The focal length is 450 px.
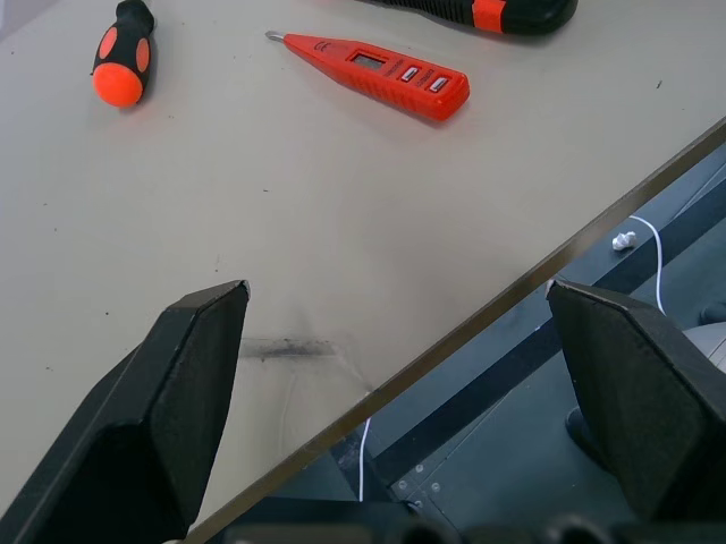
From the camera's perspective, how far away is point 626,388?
0.074m

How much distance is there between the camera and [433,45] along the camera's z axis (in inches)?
6.90

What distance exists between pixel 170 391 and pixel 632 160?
137mm

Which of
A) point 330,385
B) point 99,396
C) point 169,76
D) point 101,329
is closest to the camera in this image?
point 99,396

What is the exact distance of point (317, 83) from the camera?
0.187 m

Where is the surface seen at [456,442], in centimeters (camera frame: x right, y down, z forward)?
(17.8, 31.3, 82.3)

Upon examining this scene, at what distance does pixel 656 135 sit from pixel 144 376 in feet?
0.489

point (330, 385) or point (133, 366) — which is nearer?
point (133, 366)

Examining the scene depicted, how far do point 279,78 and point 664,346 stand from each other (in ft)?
0.589

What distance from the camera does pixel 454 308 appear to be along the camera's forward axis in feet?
0.420

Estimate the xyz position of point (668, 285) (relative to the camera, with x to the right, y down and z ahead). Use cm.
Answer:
(57.3, 2.3, 82.2)

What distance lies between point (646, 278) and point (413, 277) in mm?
887

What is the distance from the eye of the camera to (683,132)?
131mm

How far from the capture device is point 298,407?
128 mm

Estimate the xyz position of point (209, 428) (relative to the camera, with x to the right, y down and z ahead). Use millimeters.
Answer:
(-26, 27, 77)

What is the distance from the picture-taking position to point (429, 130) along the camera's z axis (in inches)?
6.20

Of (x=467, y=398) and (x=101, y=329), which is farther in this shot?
(x=467, y=398)

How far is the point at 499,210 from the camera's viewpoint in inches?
5.38

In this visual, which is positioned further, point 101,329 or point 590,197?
point 101,329

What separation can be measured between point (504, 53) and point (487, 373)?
0.764 m

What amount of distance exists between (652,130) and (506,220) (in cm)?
5.2

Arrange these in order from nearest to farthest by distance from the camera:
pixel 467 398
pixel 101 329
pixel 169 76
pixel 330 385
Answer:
pixel 330 385, pixel 101 329, pixel 169 76, pixel 467 398

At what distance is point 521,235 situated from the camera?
0.431 feet
